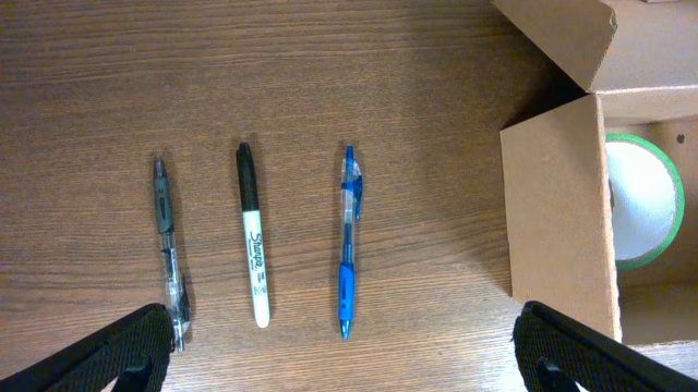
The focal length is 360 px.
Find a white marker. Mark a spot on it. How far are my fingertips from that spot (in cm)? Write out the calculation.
Where the fingertips would meet: at (346, 322), depth ~ 9.5 cm
White marker: at (245, 164), depth ~ 26.0 cm
Ahead = object depth - fingertip depth = 26.0 - 9.5 = 16.5 cm
Right of the fingertips ~ -7.5 cm
Down from the fingertips ~ -5.7 cm
Total distance = sqrt(ahead**2 + right**2 + down**2) = sqrt(16.5**2 + (-7.5)**2 + (-5.7)**2) = 19.0 cm
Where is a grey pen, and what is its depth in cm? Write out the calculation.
Pixel: (176, 288)
Edges: (154, 163), (184, 340)
Span in pixels = sqrt((184 - 154)**2 + (340 - 163)**2) = 180 px
Physical span ~ 13.4 cm
Depth = focal length * physical span / span in pixels = 360 * 13.4 / 180 = 26.8 cm
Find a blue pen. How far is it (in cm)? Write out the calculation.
Pixel: (352, 181)
Edges: (341, 330), (354, 156)
Span in pixels = sqrt((354 - 341)**2 + (330 - 156)**2) = 174 px
Physical span ~ 13.0 cm
Depth = focal length * physical span / span in pixels = 360 * 13.0 / 174 = 26.9 cm
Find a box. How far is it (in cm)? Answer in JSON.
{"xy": [622, 43], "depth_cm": 18.1}
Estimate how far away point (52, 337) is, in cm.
25.9
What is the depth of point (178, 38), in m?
0.268
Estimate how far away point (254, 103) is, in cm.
27.0
